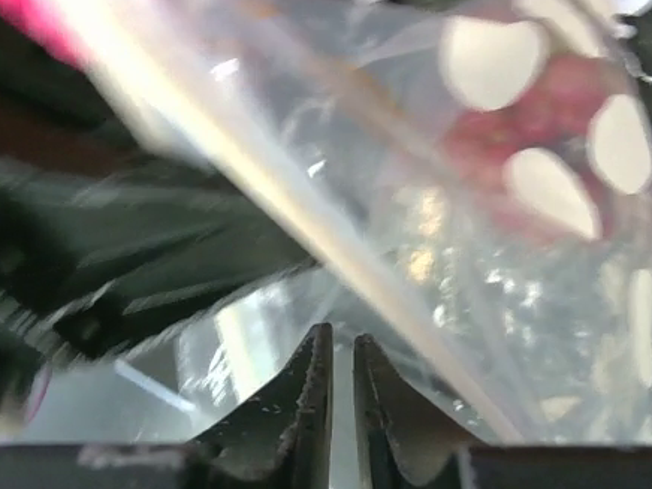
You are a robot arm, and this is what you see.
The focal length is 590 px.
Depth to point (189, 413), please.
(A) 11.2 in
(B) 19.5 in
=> B
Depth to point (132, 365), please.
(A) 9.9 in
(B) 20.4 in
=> B
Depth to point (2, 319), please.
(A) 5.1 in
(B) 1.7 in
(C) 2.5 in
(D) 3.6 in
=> A
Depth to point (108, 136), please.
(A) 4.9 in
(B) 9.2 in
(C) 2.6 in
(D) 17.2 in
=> A
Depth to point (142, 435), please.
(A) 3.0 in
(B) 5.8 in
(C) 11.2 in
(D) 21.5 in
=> D
